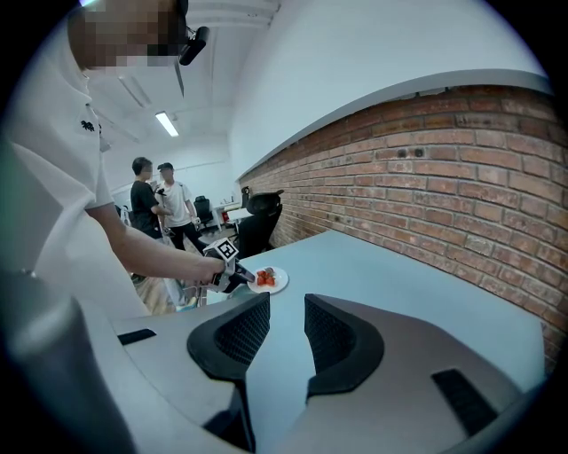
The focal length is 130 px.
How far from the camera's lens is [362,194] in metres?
0.630

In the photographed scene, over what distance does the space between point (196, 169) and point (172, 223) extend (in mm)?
2869

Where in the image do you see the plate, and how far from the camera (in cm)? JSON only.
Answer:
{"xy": [278, 281], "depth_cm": 46.9}

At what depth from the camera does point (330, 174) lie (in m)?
0.792

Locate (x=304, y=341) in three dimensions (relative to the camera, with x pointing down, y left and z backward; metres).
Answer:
(0.268, -0.045, -0.256)

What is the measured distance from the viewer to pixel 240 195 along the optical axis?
13.764 ft

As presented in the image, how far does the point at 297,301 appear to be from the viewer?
1.242 feet

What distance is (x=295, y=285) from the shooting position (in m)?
0.446

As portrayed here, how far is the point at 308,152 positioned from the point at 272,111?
53.5cm

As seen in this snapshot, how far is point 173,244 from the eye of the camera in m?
1.622

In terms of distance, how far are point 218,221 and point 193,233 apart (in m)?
2.214

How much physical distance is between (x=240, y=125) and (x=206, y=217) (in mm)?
2867

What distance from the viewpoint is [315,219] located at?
41.13 inches

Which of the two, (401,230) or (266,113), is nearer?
(401,230)

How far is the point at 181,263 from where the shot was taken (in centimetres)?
28.4

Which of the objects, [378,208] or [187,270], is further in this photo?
[378,208]

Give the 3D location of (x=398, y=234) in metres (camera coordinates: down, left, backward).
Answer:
(0.033, -0.505, -0.500)

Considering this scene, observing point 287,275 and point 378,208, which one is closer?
point 287,275
